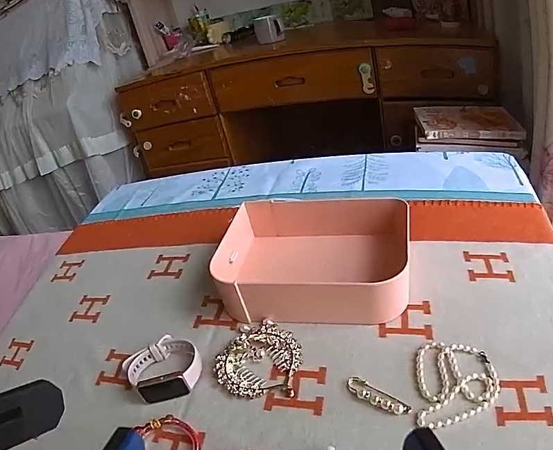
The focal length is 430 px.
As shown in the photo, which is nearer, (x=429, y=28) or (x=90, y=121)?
(x=429, y=28)

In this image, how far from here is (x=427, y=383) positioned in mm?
284

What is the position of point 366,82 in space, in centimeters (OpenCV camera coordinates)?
(25.0, -41.2, 114.6)

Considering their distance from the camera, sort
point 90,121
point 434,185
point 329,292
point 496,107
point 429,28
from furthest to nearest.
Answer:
point 90,121 → point 429,28 → point 496,107 → point 434,185 → point 329,292

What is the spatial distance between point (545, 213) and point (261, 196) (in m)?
0.363

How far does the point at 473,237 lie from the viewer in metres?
0.412

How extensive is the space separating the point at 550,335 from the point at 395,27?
1.159 m

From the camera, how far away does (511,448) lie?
0.732 ft

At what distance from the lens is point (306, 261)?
43.2 cm

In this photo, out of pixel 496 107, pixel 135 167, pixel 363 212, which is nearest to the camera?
pixel 363 212

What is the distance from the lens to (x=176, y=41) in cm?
157.5

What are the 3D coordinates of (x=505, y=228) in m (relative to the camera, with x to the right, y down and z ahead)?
(0.246, -0.007, 0.413)

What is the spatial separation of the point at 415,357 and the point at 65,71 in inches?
58.92

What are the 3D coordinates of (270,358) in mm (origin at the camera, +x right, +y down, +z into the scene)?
(-5, 110, 338)

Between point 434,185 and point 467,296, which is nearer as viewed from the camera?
point 467,296

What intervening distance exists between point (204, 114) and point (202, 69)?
0.518ft

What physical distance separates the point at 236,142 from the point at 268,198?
88.6cm

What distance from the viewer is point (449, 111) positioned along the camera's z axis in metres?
0.981

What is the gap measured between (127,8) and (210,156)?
722mm

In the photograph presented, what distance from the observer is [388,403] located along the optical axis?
27.2cm

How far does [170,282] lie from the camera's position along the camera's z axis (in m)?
0.457

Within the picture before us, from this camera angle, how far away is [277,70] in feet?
3.923

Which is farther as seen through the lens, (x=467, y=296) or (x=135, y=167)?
(x=135, y=167)
